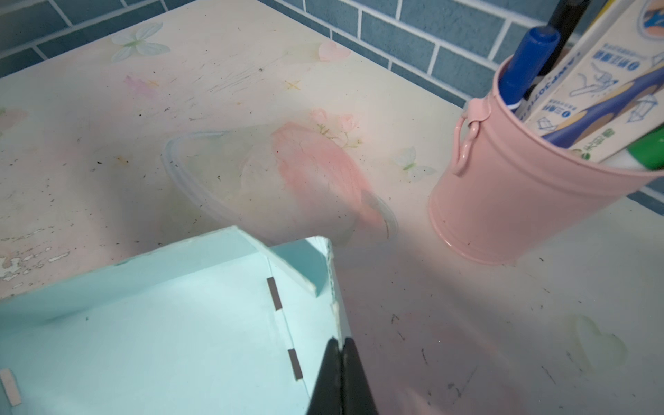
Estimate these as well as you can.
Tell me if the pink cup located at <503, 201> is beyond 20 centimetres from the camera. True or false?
False.

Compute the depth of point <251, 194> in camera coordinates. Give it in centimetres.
Approx. 24.4 centimetres.

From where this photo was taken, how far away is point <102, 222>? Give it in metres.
Approx. 0.230 metres.

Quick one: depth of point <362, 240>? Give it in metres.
Approx. 0.218 metres.

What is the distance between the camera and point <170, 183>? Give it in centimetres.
Approx. 25.2 centimetres.

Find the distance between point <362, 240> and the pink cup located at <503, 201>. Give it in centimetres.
Approx. 11.2 centimetres.

